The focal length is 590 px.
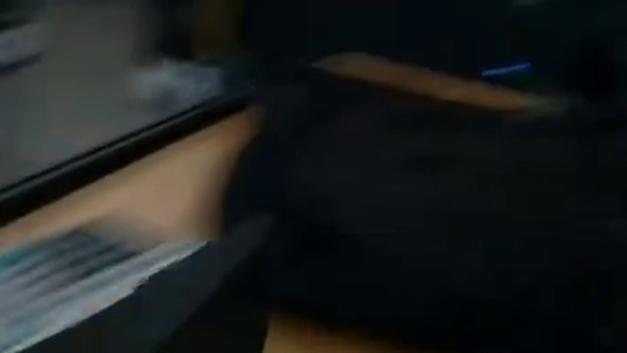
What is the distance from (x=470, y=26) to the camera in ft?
4.21

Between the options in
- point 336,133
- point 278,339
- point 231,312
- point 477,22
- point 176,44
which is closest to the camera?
point 231,312

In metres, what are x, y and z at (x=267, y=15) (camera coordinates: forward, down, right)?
(1.476, -0.408, -0.114)

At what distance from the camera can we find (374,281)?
13.71 inches

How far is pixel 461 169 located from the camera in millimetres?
420

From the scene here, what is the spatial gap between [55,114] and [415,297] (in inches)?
106.94

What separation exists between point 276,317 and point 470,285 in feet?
0.38

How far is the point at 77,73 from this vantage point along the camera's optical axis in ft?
10.63

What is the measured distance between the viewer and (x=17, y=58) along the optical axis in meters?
3.42

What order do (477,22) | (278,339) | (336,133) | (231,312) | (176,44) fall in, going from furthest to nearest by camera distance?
(176,44)
(477,22)
(336,133)
(278,339)
(231,312)

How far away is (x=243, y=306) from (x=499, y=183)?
1.136 feet

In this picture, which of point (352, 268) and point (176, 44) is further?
point (176, 44)

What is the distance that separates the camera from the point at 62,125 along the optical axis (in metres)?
2.63

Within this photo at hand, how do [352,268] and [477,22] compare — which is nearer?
[352,268]

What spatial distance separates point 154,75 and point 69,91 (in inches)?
17.10

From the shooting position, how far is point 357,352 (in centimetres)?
34.2

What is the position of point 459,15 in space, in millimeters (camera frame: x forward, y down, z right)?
(1285, -366, 331)

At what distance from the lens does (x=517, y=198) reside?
388 millimetres

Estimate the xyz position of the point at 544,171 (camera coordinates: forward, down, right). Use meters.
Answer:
(0.422, -0.004, 0.172)

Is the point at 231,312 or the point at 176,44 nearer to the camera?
the point at 231,312

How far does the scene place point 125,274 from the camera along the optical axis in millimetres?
387

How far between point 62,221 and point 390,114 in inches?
10.45

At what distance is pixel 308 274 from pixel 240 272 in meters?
0.28
